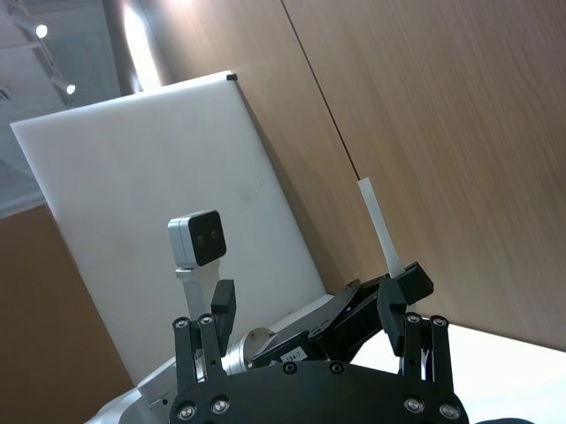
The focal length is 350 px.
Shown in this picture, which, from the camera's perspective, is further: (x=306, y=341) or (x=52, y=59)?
(x=52, y=59)

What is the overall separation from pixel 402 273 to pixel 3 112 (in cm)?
344.7

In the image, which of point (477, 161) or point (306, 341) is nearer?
point (306, 341)

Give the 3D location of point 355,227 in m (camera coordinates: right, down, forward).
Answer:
(0.146, 0.032, 0.726)

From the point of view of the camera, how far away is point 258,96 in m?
0.86

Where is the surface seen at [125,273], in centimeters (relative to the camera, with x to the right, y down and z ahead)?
(-36.3, 14.0, 78.6)

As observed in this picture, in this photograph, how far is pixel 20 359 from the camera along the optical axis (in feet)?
2.43

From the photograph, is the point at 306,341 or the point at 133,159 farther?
the point at 133,159

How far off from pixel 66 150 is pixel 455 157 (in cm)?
75.5

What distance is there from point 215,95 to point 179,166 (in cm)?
20.6

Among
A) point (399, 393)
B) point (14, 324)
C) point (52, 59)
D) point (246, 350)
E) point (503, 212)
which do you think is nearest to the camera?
point (399, 393)

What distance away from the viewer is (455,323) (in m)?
0.58

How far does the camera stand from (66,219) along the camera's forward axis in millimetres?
743

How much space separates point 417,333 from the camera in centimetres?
14.5

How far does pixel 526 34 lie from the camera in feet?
1.07

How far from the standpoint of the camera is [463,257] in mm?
507

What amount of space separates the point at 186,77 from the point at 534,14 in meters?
1.22

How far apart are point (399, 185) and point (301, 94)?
0.28 m

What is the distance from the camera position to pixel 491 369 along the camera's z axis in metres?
0.45

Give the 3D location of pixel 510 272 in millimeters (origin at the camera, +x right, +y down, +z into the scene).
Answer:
(294, 79, 448)

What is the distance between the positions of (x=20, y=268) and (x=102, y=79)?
2.72 meters

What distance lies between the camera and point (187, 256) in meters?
0.28

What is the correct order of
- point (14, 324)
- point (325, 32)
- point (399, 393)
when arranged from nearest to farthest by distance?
point (399, 393)
point (325, 32)
point (14, 324)
